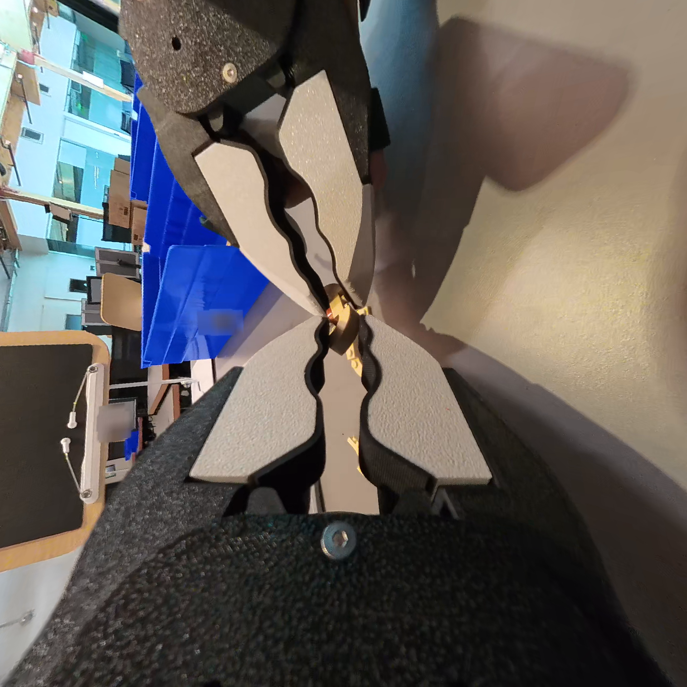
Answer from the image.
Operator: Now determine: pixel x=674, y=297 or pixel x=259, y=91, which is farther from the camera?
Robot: pixel x=259, y=91
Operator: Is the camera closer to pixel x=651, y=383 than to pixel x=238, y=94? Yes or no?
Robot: Yes.
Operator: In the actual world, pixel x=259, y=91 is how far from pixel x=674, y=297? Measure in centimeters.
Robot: 16.7
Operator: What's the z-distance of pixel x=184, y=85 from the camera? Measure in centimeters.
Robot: 11.3
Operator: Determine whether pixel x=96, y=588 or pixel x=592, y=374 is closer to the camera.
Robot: pixel x=96, y=588
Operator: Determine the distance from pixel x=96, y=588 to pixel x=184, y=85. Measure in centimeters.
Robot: 15.8
